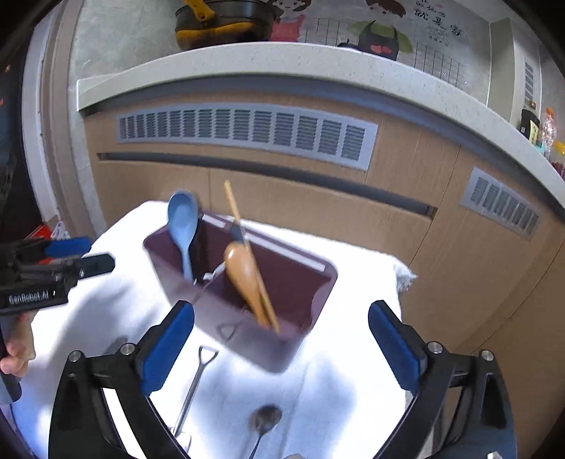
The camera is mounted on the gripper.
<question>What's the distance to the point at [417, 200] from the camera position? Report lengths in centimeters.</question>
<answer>Close to 32.5 centimeters.</answer>
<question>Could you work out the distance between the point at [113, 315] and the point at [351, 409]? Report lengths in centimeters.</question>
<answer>~31.9 centimeters</answer>
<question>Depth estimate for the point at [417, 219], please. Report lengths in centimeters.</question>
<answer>Somewhere near 33.8 centimeters.</answer>
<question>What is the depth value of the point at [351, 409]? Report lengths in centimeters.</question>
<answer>Around 17.1 centimeters.</answer>
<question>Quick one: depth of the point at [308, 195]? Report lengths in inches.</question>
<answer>About 14.8 inches from the camera.</answer>
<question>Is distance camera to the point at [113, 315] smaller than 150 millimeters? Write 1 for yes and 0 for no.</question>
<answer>0</answer>
